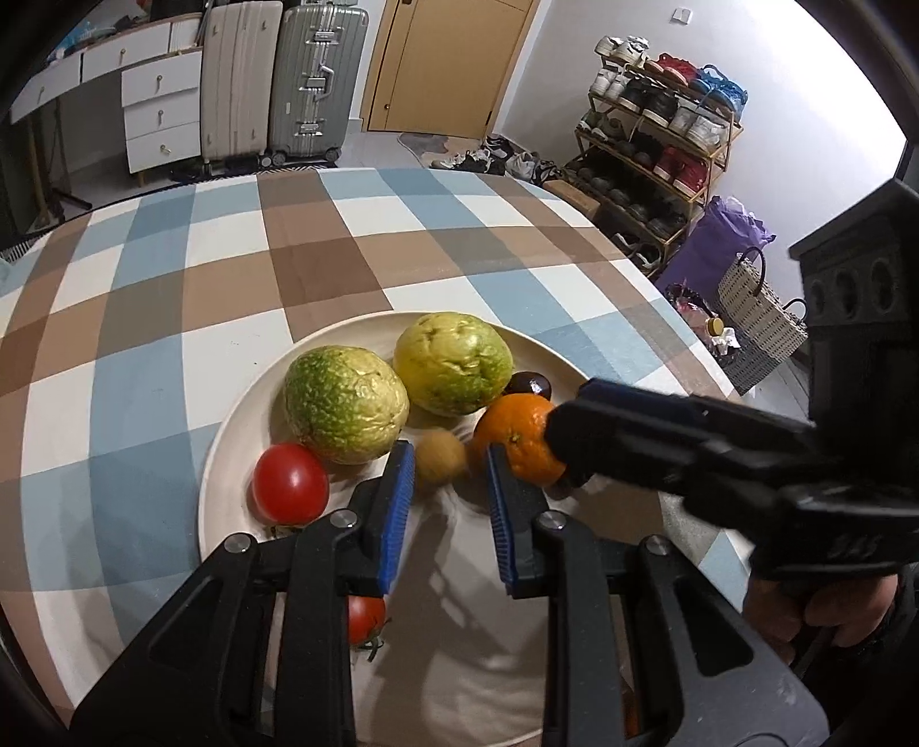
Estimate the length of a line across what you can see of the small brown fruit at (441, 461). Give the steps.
Physical span ≈ 2.3 cm
Edge pixels: (437, 429), (444, 485)
Apparent span = sqrt((444 - 437)^2 + (485 - 429)^2) = 56 px
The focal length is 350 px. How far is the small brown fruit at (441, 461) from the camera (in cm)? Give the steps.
Distance from the camera = focal length * physical span / apparent span = 350 * 2.3 / 56 = 14.4 cm
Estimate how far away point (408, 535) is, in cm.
13.2
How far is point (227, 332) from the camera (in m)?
0.17
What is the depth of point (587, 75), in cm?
141.3
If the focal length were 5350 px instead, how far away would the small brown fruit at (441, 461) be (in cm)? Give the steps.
Distance from the camera = focal length * physical span / apparent span = 5350 * 2.3 / 56 = 219.7 cm
